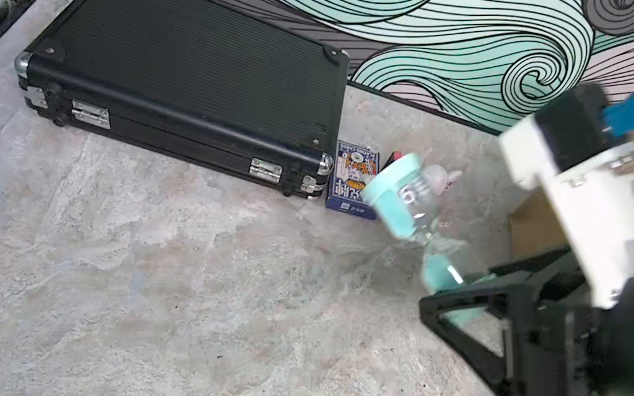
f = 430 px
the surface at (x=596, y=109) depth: 6.9 inches
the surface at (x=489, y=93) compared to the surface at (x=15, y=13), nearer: the surface at (x=15, y=13)
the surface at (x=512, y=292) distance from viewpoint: 7.7 inches
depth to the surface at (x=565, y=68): 24.5 inches
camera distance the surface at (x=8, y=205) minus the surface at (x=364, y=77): -10.5 inches
